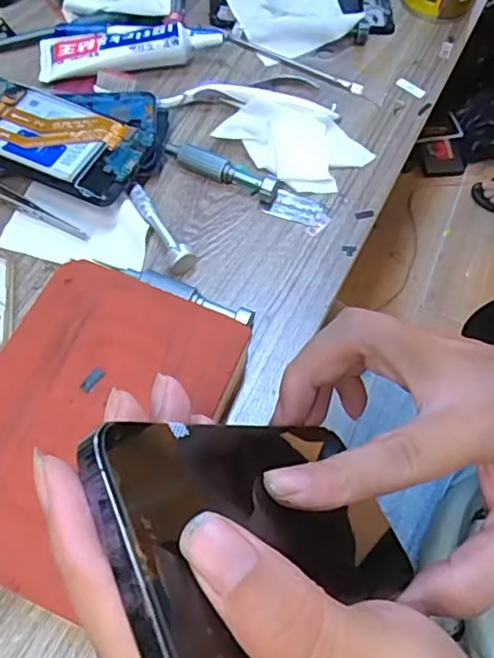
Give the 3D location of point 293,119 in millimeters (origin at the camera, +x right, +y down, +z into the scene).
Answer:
(33, -152, 422)

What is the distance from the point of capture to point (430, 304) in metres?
1.255

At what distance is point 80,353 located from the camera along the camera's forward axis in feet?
0.997

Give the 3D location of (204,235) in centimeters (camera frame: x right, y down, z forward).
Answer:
(-2.8, -6.3, 39.1)

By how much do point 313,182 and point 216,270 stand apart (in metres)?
0.098

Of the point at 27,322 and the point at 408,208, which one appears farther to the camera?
the point at 408,208

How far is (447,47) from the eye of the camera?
1.593ft

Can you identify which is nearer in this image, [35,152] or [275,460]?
[275,460]

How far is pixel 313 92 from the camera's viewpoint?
451mm

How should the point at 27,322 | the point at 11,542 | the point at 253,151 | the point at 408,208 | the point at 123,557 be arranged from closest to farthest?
the point at 123,557 → the point at 11,542 → the point at 27,322 → the point at 253,151 → the point at 408,208

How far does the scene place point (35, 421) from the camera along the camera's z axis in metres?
0.286

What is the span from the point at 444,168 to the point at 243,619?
1.406m

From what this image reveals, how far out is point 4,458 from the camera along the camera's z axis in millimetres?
276

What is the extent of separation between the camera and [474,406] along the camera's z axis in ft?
0.755

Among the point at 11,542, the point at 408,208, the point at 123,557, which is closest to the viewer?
the point at 123,557

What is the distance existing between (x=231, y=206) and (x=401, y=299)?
91.8 cm

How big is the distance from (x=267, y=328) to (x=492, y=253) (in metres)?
1.114

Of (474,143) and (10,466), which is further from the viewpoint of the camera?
(474,143)

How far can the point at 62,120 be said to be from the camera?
0.399 m

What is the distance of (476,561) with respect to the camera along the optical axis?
0.235m

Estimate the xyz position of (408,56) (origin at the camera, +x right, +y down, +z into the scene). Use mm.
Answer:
(132, -223, 480)

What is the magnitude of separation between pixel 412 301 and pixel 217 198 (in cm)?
92.7

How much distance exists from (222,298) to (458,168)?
3.938ft
